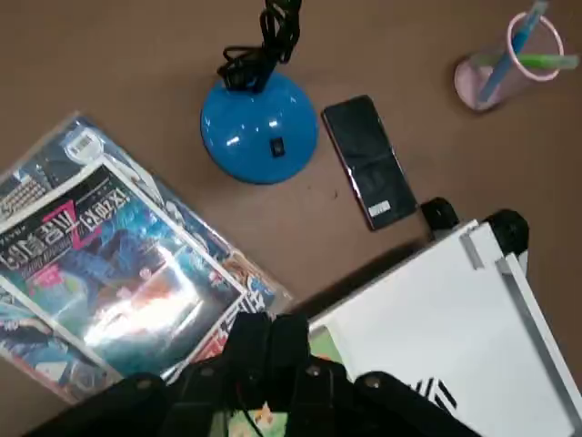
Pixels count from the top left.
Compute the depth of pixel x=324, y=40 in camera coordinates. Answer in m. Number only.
0.458
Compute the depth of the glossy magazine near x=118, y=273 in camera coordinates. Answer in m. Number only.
0.338
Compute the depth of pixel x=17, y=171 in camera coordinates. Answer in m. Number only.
0.338
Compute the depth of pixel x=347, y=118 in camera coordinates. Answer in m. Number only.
0.450
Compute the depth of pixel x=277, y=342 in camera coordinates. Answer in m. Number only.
0.116
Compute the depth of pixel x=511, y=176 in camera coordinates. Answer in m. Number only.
0.527
